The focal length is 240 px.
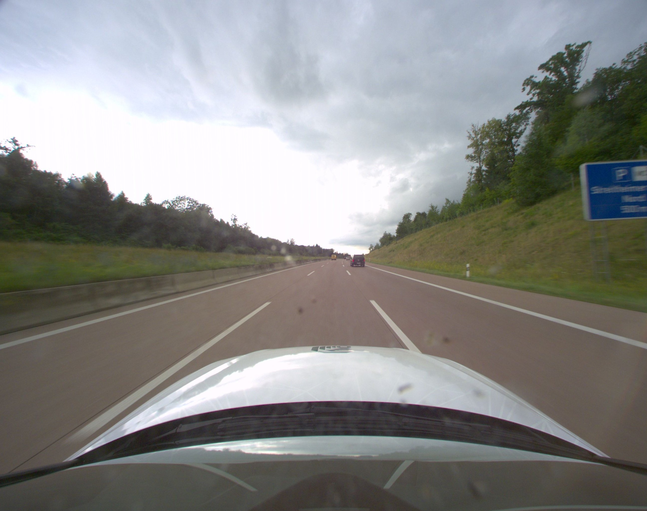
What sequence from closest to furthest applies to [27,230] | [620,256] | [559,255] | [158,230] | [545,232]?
[620,256] < [559,255] < [545,232] < [27,230] < [158,230]

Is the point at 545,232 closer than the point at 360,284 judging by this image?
No

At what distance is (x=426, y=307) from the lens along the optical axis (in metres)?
7.02

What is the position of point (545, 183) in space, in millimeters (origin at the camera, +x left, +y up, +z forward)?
(-27308, 8758, 30431)

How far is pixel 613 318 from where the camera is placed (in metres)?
5.60

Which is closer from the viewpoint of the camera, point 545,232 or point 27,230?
point 545,232

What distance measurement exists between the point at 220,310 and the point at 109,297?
3703 millimetres

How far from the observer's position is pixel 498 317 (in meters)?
5.79

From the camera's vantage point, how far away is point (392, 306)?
725 centimetres

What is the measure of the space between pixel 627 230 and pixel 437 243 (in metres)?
29.8

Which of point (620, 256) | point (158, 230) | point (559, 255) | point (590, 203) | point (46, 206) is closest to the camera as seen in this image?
point (590, 203)

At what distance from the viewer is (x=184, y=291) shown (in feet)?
36.1

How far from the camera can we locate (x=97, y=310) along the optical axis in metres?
6.96

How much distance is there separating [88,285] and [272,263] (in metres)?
20.8

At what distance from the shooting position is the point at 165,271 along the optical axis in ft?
34.2

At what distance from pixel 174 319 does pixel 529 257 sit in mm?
21494

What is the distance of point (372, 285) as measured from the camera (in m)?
12.4

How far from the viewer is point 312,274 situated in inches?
794

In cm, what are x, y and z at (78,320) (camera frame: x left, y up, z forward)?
(616, -162, 597)

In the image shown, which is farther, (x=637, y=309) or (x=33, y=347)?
(x=637, y=309)

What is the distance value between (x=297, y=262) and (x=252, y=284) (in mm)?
30520

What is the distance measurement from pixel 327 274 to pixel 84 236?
52.5 metres

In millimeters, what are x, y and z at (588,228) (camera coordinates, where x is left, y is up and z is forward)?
(-17801, 1738, 16530)
